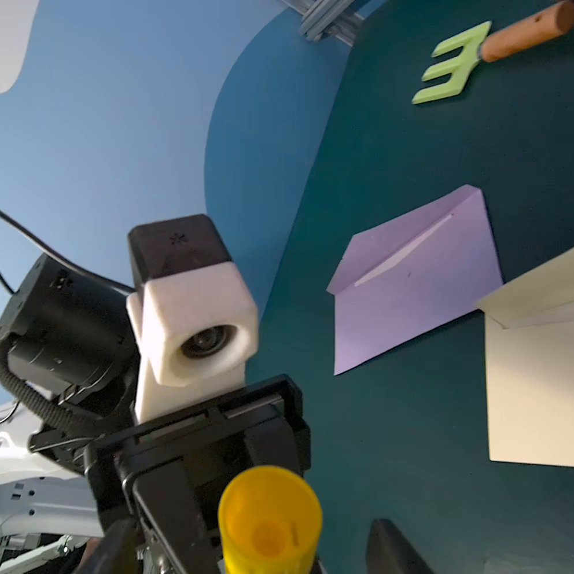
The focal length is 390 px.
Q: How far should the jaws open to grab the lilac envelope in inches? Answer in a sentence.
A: A grasp on the lilac envelope requires a jaw opening of about 4.6 inches.
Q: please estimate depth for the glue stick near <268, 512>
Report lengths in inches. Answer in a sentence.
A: The glue stick near <268, 512> is at a depth of 3.9 inches.
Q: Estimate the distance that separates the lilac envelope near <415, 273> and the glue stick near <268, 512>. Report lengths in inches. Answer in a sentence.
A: The straight-line distance between the lilac envelope near <415, 273> and the glue stick near <268, 512> is 14.6 inches.
